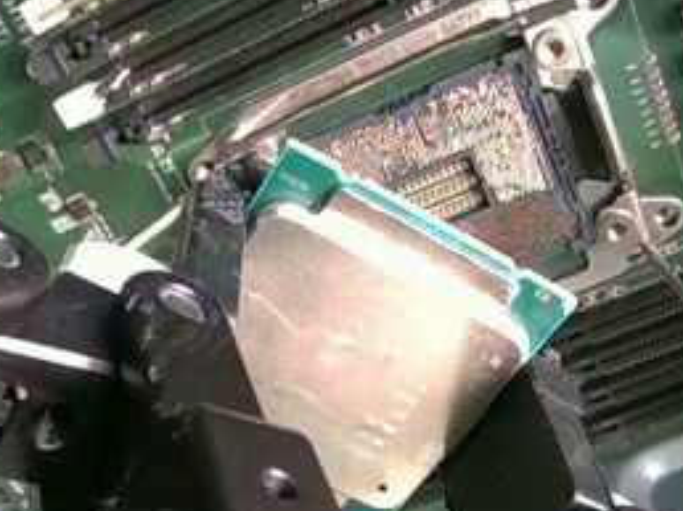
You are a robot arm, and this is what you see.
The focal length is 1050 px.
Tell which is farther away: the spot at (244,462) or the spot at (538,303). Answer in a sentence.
I'd go with the spot at (538,303).

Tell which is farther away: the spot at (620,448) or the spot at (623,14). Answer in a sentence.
I'd go with the spot at (620,448).

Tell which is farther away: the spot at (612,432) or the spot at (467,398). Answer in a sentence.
I'd go with the spot at (612,432).

